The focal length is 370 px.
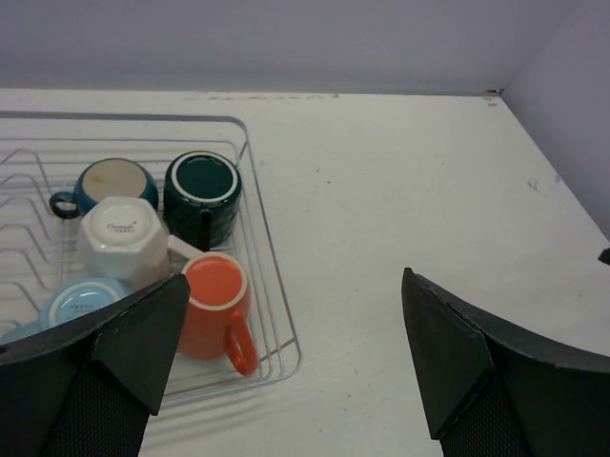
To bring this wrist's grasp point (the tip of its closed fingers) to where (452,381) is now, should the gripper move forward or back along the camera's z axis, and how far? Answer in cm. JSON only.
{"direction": "back", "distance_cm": 5.4}

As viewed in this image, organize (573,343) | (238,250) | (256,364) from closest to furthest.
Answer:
(256,364) → (238,250) → (573,343)

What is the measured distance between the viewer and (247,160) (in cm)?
56.3

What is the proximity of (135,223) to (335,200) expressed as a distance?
1.035 feet

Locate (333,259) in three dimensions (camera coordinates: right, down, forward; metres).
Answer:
(0.030, 0.038, 0.513)

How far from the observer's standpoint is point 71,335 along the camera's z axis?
8.5 cm

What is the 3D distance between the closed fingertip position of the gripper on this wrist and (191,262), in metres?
0.201

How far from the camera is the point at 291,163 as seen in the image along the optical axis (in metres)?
0.583

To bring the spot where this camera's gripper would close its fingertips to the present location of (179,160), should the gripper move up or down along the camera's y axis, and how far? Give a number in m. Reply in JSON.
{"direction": "up", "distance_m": 0.101}

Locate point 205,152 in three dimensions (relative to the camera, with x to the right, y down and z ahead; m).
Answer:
(-0.118, -0.088, 0.416)

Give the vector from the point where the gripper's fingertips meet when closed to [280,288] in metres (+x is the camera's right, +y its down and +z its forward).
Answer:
(-0.030, 0.048, 0.320)

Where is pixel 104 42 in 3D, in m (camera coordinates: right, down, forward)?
(-0.296, -0.271, 0.525)

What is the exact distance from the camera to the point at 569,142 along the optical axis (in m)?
0.797

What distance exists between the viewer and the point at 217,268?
0.326 meters

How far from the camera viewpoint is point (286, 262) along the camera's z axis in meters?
0.491

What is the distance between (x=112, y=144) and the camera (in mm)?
513

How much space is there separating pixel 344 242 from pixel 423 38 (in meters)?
0.450

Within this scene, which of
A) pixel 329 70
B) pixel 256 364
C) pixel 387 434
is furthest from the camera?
pixel 329 70

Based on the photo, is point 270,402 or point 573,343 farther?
point 573,343

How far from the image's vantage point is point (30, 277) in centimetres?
39.7

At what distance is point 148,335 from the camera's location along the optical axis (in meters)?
0.118

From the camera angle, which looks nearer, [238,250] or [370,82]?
[238,250]

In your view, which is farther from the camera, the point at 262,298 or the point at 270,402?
the point at 262,298

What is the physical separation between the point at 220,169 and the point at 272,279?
152mm

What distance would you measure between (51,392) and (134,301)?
0.037 meters

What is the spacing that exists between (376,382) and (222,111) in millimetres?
463

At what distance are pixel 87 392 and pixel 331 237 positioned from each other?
1.482 ft
